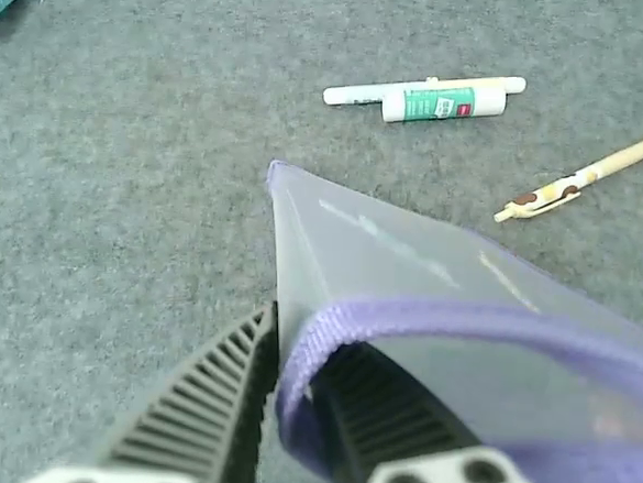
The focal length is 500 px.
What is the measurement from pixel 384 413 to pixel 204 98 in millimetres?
309

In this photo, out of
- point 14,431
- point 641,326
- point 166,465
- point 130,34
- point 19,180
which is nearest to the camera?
point 166,465

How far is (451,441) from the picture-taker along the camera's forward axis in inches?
3.27

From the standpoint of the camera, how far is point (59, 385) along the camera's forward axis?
0.27 meters

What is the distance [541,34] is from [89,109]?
337mm

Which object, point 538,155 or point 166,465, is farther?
point 538,155

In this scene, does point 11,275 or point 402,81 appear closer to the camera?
point 11,275

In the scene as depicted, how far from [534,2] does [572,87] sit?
0.286 feet

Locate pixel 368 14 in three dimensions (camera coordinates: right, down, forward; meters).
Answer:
(0.037, -0.177, 0.388)

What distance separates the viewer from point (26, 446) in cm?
25.5

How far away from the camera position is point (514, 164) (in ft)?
1.07

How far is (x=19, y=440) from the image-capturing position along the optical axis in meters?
0.26

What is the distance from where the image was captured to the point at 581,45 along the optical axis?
37.2 cm

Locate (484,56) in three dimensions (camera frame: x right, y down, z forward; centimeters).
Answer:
(12.0, -13.6, 36.8)

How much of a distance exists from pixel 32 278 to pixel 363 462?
0.917ft

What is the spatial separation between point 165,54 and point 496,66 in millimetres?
245

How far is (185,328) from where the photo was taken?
28.2cm

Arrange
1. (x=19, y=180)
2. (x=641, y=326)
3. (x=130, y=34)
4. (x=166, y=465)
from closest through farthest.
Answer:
(x=166, y=465) → (x=641, y=326) → (x=19, y=180) → (x=130, y=34)

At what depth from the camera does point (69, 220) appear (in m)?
0.31

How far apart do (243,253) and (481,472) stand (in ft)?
0.78

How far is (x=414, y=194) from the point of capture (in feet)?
1.04

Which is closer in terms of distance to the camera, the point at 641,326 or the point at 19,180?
the point at 641,326

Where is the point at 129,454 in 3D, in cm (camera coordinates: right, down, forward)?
(-3.1, 3.4, 8.0)
